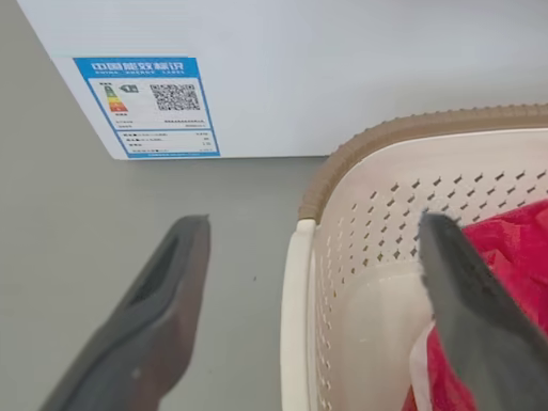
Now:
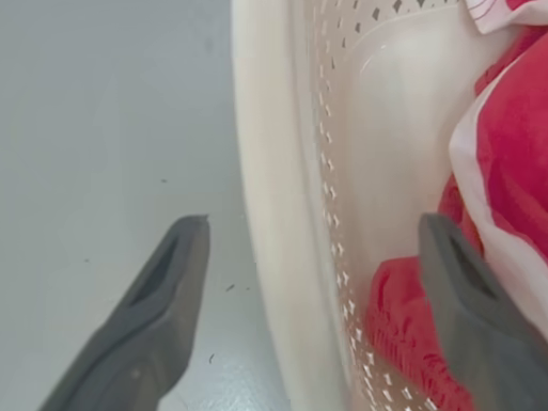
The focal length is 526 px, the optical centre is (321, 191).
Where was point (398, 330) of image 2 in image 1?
out of view
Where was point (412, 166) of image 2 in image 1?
[385, 370]
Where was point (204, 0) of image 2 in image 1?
[254, 243]
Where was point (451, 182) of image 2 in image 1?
[411, 383]
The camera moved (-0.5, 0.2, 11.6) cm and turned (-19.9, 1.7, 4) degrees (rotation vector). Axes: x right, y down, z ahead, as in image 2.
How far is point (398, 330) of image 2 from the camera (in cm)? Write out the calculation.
Match in image 1: out of view, so can't triangulate
Estimated depth ≈ 17.4 cm
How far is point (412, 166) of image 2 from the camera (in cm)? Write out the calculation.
Match in image 1: (385, 370)
Lens distortion: small
Without the rotation = (385, 370) rotated by (19.9, -1.7, -4) degrees = (372, 177)
Shift in x = 372 - 412 = -40 px
Pixels from centre = 372 - 321 = 51 px
Depth = (focal length × move right - pixels from centre × move ahead) / shift = (526 × (-0.5) - 51 × 11.6) / (-40) = (-263 - 591.6) / (-40) = -854.6 / (-40) = 21.4 cm
